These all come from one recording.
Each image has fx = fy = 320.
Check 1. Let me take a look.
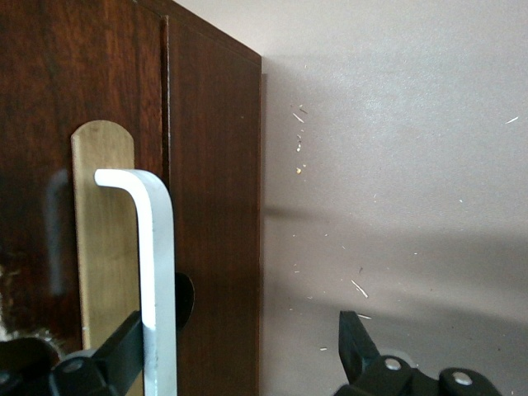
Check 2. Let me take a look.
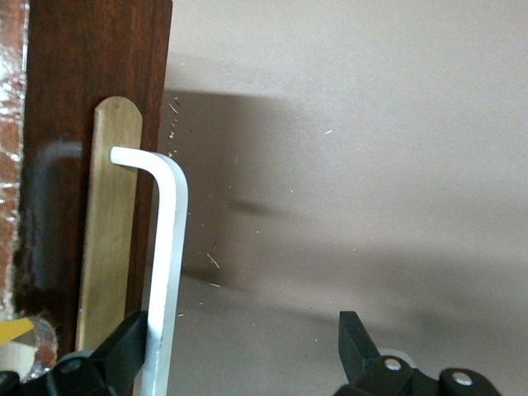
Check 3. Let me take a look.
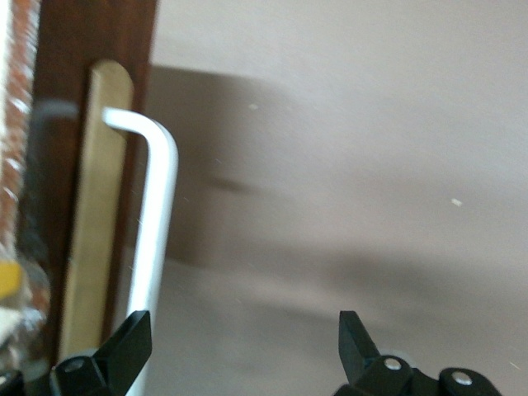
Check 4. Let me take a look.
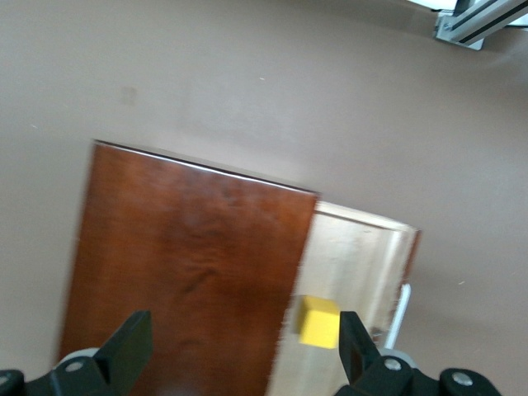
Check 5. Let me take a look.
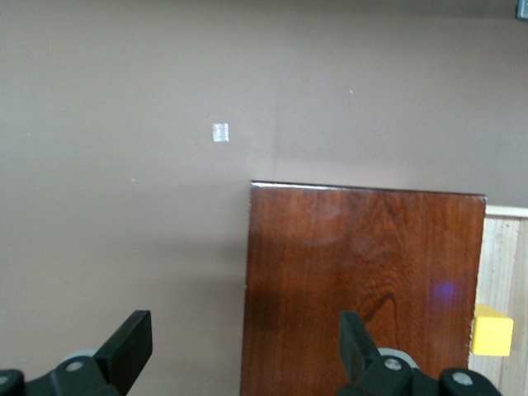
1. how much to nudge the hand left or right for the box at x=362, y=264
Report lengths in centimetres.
That's 11.4 centimetres right.
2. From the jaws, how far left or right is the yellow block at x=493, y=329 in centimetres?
Should be 29.8 centimetres right.
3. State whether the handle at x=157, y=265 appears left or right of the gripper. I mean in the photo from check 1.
The handle at x=157, y=265? left.
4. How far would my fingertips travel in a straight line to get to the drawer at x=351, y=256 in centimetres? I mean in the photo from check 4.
roughly 33.5 centimetres
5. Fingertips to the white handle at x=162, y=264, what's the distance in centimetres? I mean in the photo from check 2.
My estimate: 5.8 centimetres.
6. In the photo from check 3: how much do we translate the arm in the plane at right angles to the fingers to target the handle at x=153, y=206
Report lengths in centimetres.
Move 4.2 centimetres left and 6.1 centimetres up.
